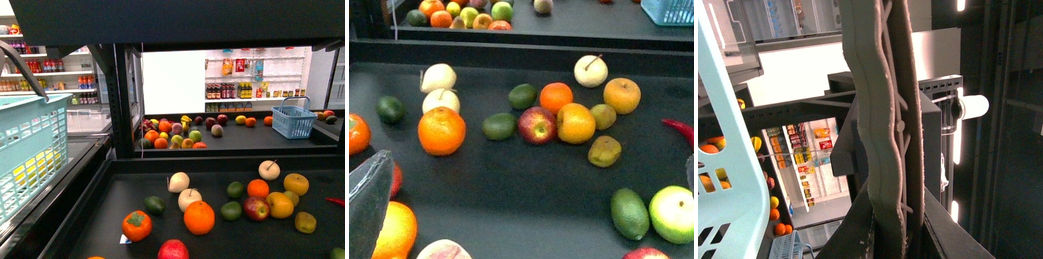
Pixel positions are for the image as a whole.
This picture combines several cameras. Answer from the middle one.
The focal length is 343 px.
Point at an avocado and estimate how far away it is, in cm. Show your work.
Pixel: (629, 213)
Endpoints: (613, 222), (645, 206)
Size in pixels = √((645 - 613)² + (222 - 206)²) = 36 px
Physical size ≈ 5.6 cm
Distance from the camera = focal length · physical size / size in pixels = 343 · 5.6 / 36 = 53.4 cm
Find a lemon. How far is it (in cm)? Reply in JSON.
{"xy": [396, 236], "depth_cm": 48.4}
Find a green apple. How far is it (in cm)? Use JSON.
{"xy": [677, 214], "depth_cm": 51.9}
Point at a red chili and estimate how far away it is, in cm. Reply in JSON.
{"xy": [689, 135], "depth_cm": 73.2}
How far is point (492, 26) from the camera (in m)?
1.25
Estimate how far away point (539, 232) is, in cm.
55.9
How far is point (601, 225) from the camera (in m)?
0.57
